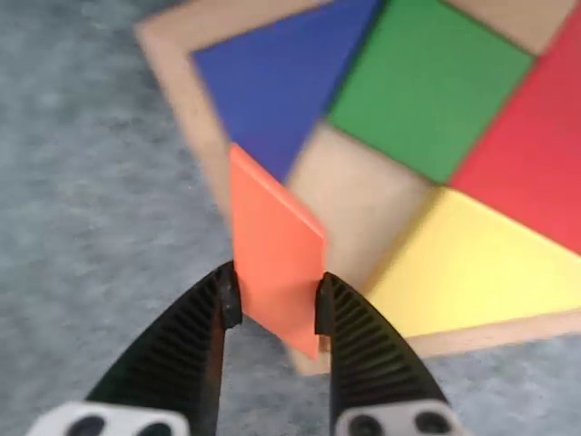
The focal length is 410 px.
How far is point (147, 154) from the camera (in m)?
0.124
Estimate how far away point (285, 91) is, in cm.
11.1
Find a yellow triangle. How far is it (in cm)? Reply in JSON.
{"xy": [463, 263], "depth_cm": 13.2}
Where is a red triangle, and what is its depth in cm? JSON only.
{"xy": [531, 163], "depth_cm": 11.7}
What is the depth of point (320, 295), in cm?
12.2
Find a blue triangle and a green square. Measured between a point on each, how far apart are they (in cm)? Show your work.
Blue triangle: pixel (273, 82), depth ≈ 11.0 cm
Green square: pixel (427, 82), depth ≈ 10.7 cm
Gap across the image ≈ 4.0 cm
Depth gap = 11.0 - 10.7 = 0.3 cm
Straight-line distance = √(gap across the image² + depth gap²) = √(4.0² + 0.3²) = 4.0 cm
